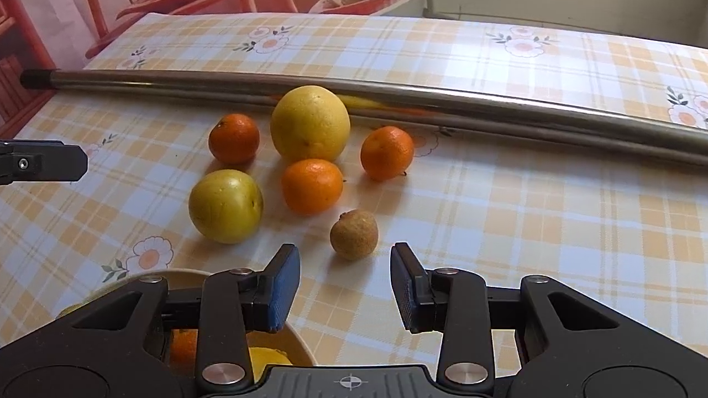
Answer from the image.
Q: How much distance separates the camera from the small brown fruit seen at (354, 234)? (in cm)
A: It's 22.7 centimetres away.
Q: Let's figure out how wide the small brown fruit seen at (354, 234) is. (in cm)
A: 2.8 centimetres or so.
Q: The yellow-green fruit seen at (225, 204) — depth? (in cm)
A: Roughly 23.7 centimetres.
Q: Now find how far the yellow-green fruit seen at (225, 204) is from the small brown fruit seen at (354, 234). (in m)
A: Roughly 0.078 metres.
